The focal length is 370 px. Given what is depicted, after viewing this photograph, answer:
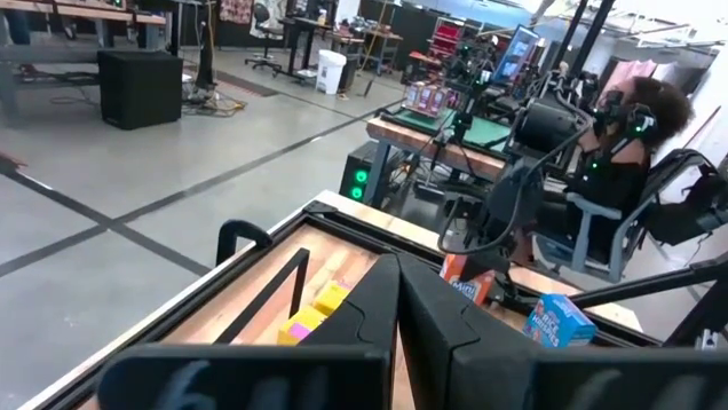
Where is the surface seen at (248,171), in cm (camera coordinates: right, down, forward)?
(-92.4, -27.1, 298.1)

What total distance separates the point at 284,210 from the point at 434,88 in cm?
127.7

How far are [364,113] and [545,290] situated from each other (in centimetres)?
483.3

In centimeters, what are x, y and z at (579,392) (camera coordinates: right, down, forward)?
(2.1, 1.9, 3.6)

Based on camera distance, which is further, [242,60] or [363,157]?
[242,60]

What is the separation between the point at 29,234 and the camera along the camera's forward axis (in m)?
1.790

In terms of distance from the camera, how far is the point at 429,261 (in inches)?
29.98

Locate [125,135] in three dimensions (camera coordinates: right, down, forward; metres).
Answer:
(-1.957, -0.568, 3.027)

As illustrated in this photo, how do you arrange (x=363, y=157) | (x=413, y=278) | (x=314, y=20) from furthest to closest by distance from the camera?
1. (x=314, y=20)
2. (x=363, y=157)
3. (x=413, y=278)

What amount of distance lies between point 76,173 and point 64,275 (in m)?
1.038

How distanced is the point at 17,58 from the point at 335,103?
11.432 feet

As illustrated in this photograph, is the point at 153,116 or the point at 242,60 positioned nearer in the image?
the point at 153,116

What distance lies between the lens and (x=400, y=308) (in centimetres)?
8.3

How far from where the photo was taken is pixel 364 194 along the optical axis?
235.1 centimetres

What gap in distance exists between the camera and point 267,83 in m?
5.596

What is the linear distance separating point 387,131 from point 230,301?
137.3cm

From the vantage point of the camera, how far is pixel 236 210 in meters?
2.439

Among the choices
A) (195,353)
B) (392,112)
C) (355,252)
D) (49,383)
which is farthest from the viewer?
(392,112)

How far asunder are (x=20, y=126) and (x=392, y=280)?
146.50 inches

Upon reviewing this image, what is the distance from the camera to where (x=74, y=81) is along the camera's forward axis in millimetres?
3388

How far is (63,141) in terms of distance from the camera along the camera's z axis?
105.34 inches

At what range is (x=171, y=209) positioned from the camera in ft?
7.442
